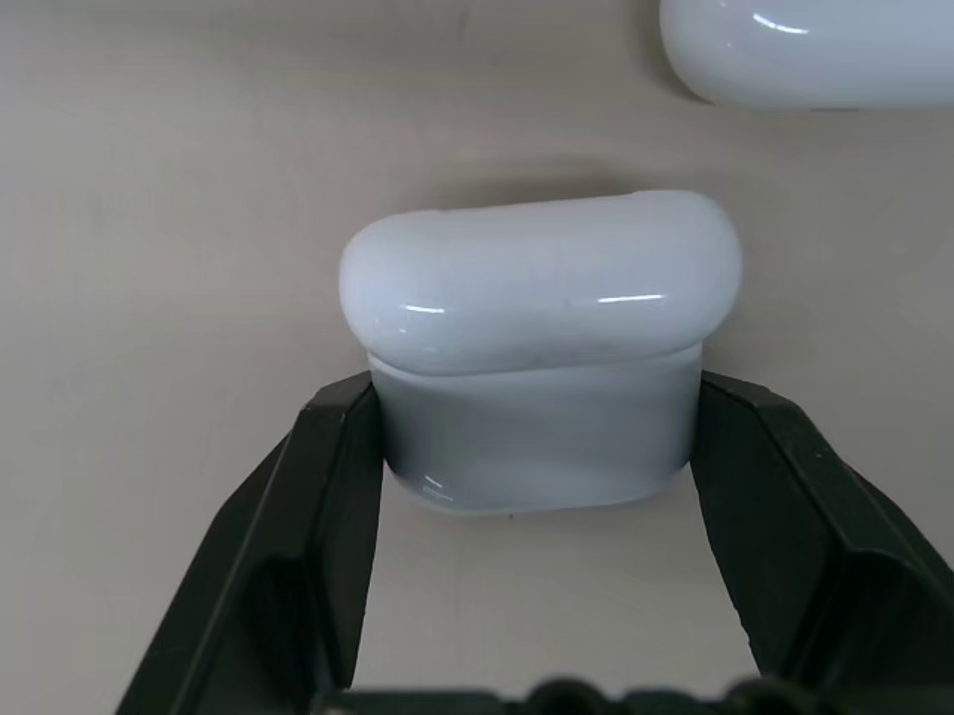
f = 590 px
Compared to 9 centimetres, is the white case seen at (540, 365) wider? Answer yes or no.

no

